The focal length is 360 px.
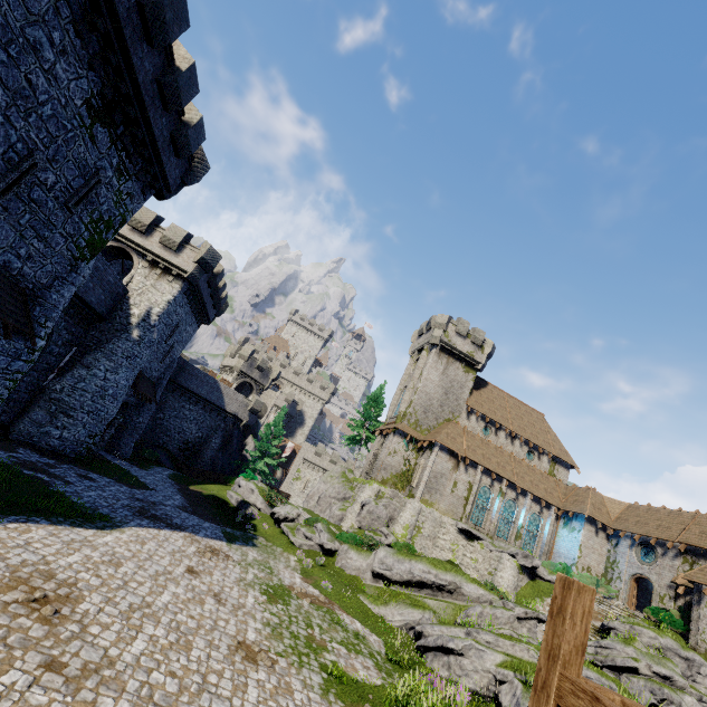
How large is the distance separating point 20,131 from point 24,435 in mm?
18542

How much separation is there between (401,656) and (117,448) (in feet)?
88.6

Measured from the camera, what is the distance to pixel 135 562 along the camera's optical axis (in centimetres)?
1167

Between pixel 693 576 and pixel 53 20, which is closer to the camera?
pixel 53 20

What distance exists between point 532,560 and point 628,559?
10.4 metres

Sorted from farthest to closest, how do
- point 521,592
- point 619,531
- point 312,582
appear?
1. point 619,531
2. point 521,592
3. point 312,582

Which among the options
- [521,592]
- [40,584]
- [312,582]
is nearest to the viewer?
[40,584]

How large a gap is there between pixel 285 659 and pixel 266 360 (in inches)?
1696

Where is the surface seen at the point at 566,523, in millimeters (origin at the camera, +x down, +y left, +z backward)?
(16618, -20867, -34746)

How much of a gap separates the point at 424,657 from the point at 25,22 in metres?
25.5

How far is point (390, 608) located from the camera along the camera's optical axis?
1936 centimetres

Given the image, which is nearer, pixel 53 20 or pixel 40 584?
pixel 40 584

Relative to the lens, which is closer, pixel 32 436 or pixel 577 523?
pixel 32 436

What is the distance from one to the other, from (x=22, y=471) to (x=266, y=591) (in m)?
11.9

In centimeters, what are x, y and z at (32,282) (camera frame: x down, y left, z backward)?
(-275, 1238, -1389)

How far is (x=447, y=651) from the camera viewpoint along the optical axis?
15.3 metres

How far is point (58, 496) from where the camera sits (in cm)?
1472

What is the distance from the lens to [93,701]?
5970 mm

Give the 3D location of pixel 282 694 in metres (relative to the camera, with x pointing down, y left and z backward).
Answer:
(8.28, 1.73, -8.67)

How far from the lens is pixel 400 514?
31424 millimetres

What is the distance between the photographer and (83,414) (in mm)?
22852

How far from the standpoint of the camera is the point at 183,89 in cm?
1444

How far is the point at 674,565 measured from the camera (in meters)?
27.8
